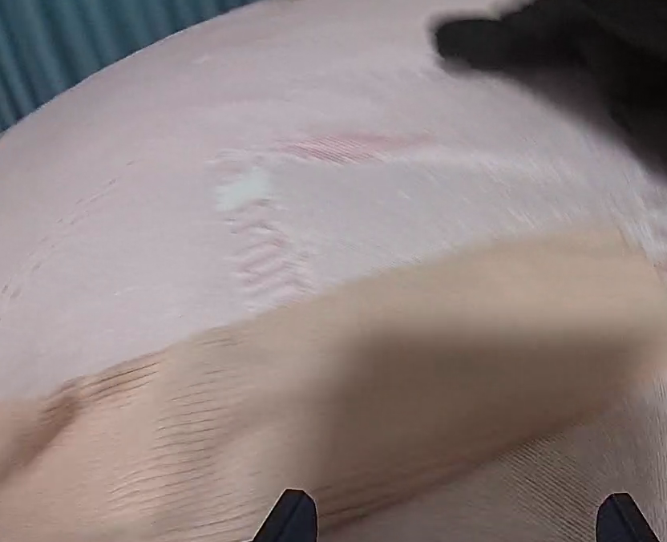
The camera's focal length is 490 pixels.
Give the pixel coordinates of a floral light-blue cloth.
I can't tell, because I don't see any floral light-blue cloth.
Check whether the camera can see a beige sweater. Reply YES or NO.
YES
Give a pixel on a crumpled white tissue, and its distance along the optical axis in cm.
I don't see any crumpled white tissue in this image.
